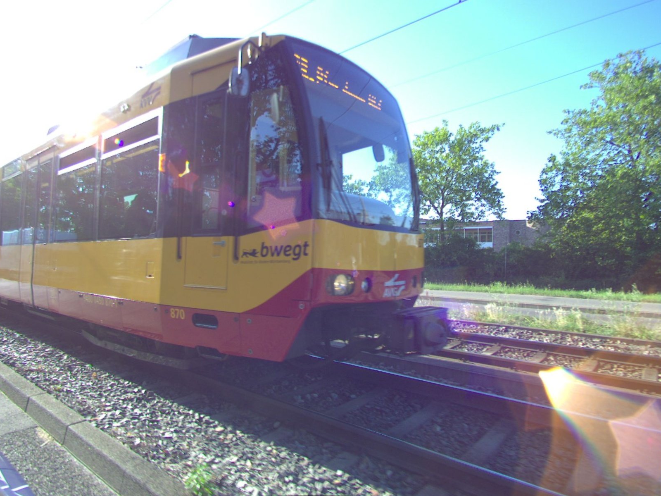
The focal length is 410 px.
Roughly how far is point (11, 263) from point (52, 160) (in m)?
2.57

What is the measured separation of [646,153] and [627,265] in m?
6.34

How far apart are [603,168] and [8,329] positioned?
27.5 meters

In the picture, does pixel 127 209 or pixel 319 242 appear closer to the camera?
pixel 319 242

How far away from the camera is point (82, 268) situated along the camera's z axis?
5.29m

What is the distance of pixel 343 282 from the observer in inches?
134

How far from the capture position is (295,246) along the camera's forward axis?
3275 mm

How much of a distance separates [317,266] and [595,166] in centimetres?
3219

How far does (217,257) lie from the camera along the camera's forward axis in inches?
143

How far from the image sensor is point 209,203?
400cm

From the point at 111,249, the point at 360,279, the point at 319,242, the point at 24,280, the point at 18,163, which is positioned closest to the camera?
the point at 319,242

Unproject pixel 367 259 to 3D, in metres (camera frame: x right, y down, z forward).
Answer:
(0.30, 0.10, 3.47)

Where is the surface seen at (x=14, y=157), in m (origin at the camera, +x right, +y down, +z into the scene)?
(-6.08, -1.69, 7.68)

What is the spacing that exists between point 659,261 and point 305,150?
90.2 ft

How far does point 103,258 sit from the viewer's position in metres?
4.85

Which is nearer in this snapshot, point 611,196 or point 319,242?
point 319,242

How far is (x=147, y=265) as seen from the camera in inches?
165

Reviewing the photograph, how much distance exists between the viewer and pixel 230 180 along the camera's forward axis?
3623 mm

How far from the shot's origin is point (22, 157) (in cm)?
742

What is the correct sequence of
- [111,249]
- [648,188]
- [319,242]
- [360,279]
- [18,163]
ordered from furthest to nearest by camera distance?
[648,188] → [18,163] → [111,249] → [360,279] → [319,242]

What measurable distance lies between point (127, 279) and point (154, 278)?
0.59 metres

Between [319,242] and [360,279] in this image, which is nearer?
[319,242]

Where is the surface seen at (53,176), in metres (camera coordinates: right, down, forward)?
(-4.40, -1.10, 6.34)
